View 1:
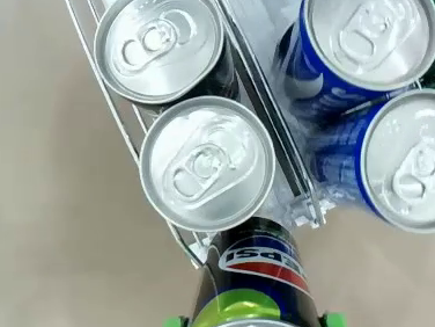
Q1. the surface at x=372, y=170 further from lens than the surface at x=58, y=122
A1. no

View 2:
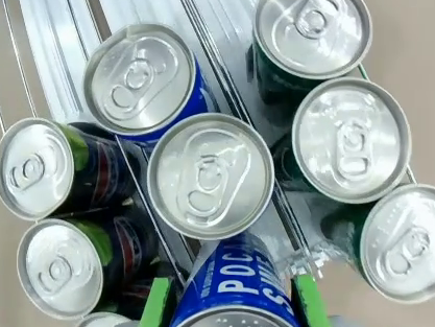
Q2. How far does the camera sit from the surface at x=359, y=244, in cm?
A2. 14.6 centimetres

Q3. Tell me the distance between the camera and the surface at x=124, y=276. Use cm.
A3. 20.3 centimetres

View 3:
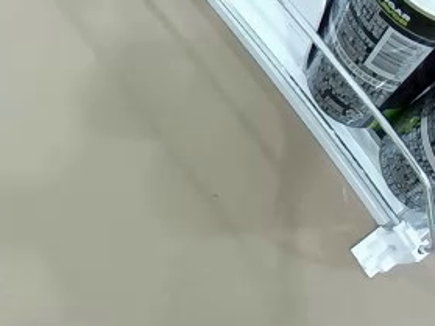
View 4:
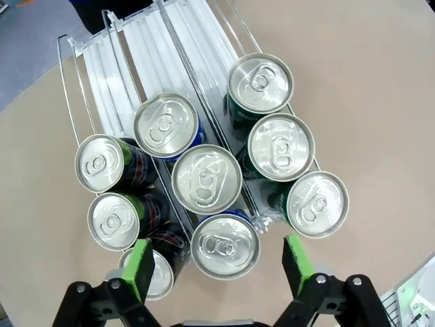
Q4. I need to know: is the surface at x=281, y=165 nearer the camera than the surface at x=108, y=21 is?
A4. yes

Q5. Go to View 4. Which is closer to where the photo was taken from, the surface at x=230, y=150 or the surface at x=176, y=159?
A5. the surface at x=176, y=159

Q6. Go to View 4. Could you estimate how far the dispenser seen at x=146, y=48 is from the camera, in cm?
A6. 32.5 centimetres

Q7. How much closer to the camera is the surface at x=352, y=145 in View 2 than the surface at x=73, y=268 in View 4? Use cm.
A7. 17.3 centimetres

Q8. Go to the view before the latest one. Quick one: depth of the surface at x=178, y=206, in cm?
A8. 26.4 centimetres

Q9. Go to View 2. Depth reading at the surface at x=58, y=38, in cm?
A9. 30.7 centimetres

